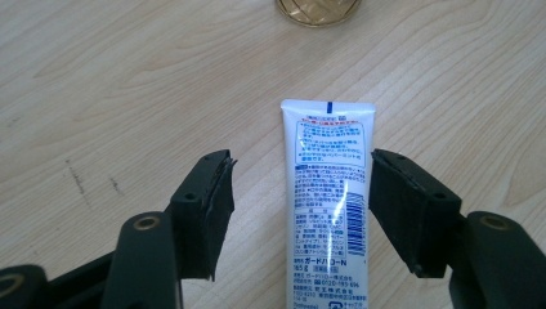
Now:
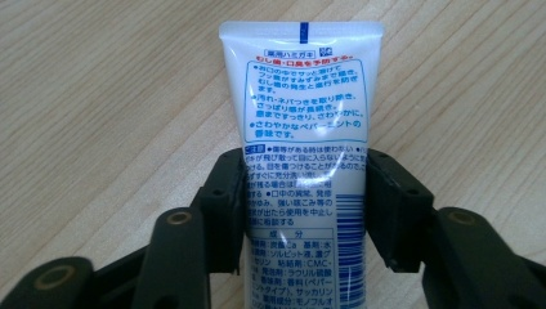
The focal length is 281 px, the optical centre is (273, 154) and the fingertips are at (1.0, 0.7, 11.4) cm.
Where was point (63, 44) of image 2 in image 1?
[185, 105]
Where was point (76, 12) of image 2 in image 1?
[195, 88]
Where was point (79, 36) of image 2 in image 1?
[194, 101]
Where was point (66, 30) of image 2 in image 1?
[187, 97]
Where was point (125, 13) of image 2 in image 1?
[223, 90]
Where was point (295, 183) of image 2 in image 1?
[323, 185]
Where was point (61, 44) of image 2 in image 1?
[183, 105]
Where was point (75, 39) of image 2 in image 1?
[192, 102]
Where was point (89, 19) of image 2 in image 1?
[201, 92]
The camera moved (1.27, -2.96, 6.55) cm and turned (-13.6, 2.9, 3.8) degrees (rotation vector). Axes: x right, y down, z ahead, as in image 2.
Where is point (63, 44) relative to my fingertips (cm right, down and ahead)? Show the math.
In image 1: (185, 105)
Lens distortion: small
Without the rotation = (185, 105) rotated by (13.6, -2.9, -3.8) degrees = (156, 37)
Parallax in x = 156 - 63 = 93 px
Pixels from centre = 156 - 273 = -117 px
Depth = (focal length * move right - pixels from centre * move ahead) / parallax = (281 * 1.27 - (-117) * 6.55) / 93 = (356.87 - (-766.35)) / 93 = 1123.22 / 93 = 12.1 cm
Right of the camera ≈ -9.2 cm
Down from the camera ≈ -4.8 cm
From the fingertips = (right, down, depth) - fingertips = (-9.2, -4.8, 12.1) - (1.0, 0.7, 11.4) = (-10.2, -5.5, 0.7) cm
Between the fingers? no
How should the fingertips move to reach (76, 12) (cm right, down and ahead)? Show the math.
In image 1: (195, 88)
Lens distortion: small
Without the rotation = (195, 88) rotated by (13.6, -2.9, -3.8) degrees = (165, 17)
Parallax in x = 165 - 76 = 89 px
Pixels from centre = 165 - 273 = -108 px
Depth = (focal length * move right - pixels from centre * move ahead) / parallax = (281 * 1.27 - (-108) * 6.55) / 89 = (356.87 - (-707.4)) / 89 = 1064.27 / 89 = 12.0 cm
Right of the camera = (x - centre x) * depth / focal length = (76 - 273) * 12.0 / 281 = -8.4 cm
Down from the camera = (y - centre y) * depth / focal length = (12 - 154) * 12.0 / 281 = -6.1 cm
From the fingertips = (right, down, depth) - fingertips = (-8.4, -6.1, 12.0) - (1.0, 0.7, 11.4) = (-9.4, -6.8, 0.6) cm
Between the fingers? no
